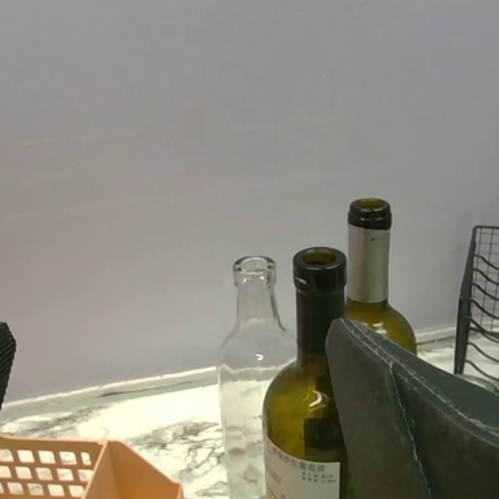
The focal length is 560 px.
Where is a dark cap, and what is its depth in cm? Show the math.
Location: (368, 209)
Endpoints: (348, 213), (390, 213)
Size in the image = 390 - 348 = 42 px
Actual size: about 2.7 cm
Depth = focal length * actual size / size in the image = 560 * 2.7 / 42 = 36.0 cm
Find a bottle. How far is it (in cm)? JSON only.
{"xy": [311, 498], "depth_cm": 33.9}
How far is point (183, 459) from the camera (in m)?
0.582
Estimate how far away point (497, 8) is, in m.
0.591
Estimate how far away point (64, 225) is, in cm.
62.0
